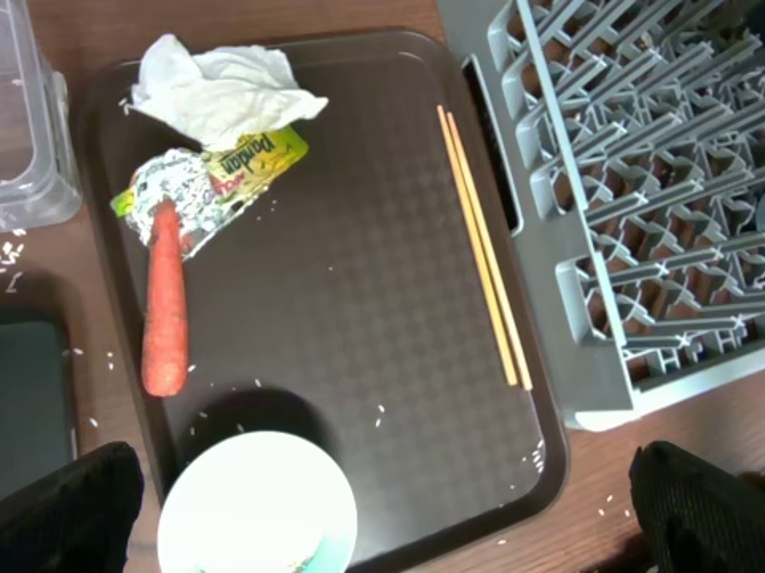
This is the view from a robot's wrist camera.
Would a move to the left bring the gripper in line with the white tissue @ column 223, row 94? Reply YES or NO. YES
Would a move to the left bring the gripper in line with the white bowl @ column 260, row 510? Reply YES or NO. YES
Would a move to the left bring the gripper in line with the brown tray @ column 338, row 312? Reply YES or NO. YES
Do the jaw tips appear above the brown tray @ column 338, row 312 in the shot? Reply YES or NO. NO
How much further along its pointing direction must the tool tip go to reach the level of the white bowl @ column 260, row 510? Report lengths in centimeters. 17.8
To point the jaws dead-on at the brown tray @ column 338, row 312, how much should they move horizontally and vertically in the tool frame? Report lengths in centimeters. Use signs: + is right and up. (-3.9, -11.8)
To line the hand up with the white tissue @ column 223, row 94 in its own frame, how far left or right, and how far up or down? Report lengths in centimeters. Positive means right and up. (-11.9, 3.3)
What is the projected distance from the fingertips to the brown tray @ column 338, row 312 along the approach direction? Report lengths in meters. 0.273
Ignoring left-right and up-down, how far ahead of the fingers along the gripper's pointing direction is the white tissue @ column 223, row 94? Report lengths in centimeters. 32.1
